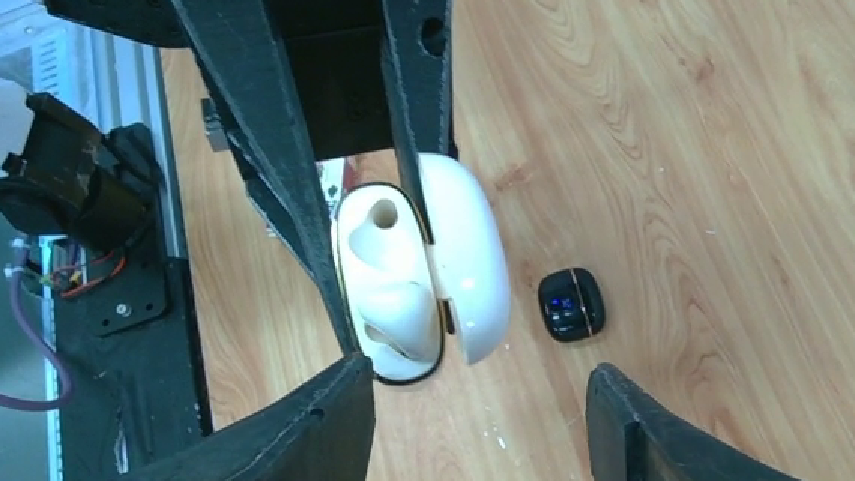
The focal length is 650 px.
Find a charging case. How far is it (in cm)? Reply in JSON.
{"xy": [406, 274], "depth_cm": 15.6}
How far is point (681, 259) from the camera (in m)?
0.482
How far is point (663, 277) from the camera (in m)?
0.480
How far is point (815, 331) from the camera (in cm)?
45.0
